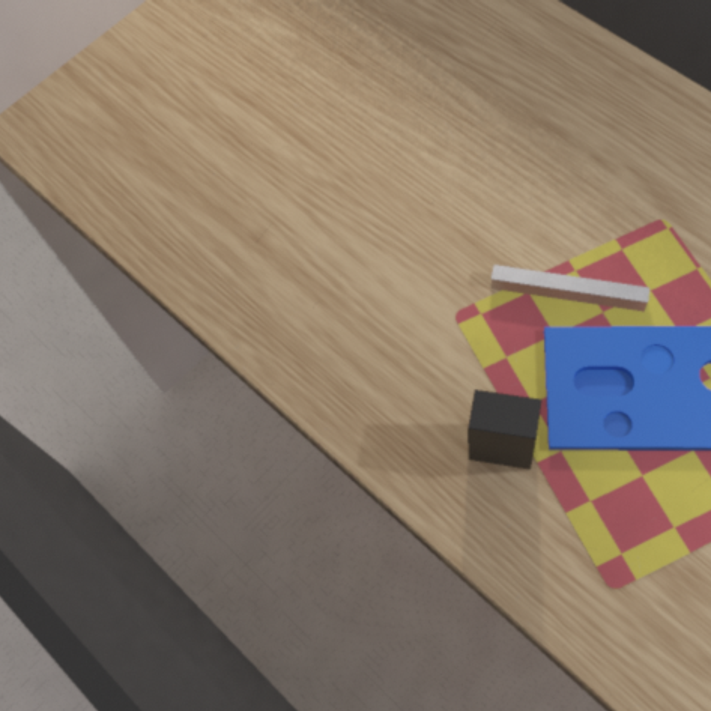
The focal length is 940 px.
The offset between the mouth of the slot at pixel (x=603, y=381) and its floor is 9 millimeters.
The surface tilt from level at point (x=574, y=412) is 0 degrees.
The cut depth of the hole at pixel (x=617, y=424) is 5 millimeters.
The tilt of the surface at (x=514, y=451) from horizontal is 90 degrees.
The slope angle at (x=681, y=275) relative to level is 0 degrees.
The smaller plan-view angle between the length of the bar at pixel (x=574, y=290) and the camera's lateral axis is 13 degrees.
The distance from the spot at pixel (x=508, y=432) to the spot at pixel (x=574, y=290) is 210 millimeters.
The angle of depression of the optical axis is 64 degrees.
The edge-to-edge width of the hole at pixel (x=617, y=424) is 28 millimeters.
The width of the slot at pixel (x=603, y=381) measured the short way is 33 millimeters.
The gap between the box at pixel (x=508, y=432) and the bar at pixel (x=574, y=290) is 156 millimeters.
